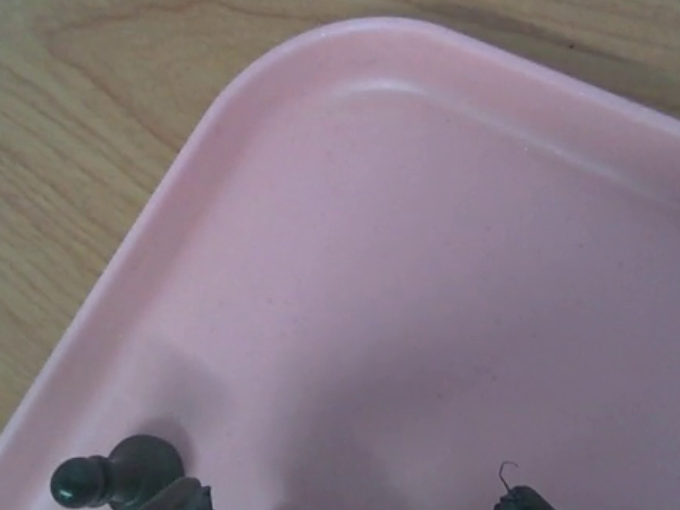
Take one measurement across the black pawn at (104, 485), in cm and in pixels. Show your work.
Actual size ≈ 2.3 cm
Edge pixels: (59, 503), (180, 457)
Size in pixels = √((180 − 59)² + (503 − 457)²) = 129 px
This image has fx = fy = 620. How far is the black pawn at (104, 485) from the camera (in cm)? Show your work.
Distance = focal length × actual size / size in pixels = 620 × 2.3 / 129 = 11.1 cm
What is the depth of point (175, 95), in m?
0.140
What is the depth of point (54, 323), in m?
0.137
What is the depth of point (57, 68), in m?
0.154
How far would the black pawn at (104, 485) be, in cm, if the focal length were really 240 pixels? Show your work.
Distance = focal length × actual size / size in pixels = 240 × 2.3 / 129 = 4.3 cm
